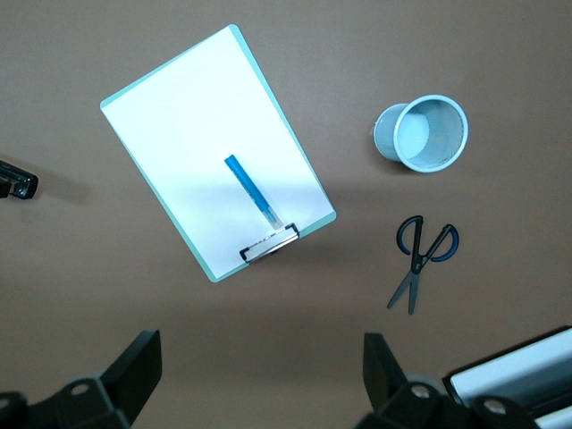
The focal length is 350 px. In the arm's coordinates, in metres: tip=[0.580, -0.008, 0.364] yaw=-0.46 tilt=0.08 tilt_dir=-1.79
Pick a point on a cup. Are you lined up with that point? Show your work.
Cup: pixel (422, 134)
Spot straight below the gripper: (274, 210)
Offset right in the image ≈ 0.216 m
Offset up in the image ≈ 0.108 m
Image right, in the arm's axes = (cos(yaw), sin(yaw)) = (cos(-0.46), sin(-0.46)) = (0.896, -0.444)
Image up, in the arm's axes = (-sin(yaw), cos(yaw)) = (0.444, 0.896)
Move = offset right × image right + offset up × image up = 0.216 × (0.896, -0.444) + 0.108 × (0.444, 0.896) = (0.241, 0.001) m
New position = tip + move = (0.580, -0.008) + (0.241, 0.001) = (0.821, -0.007) m
Length of the move = √(0.241² + 0.001²) = 0.241 m
Lined up (within 0.02 m)? 0.241 ≥ 0.02, so no
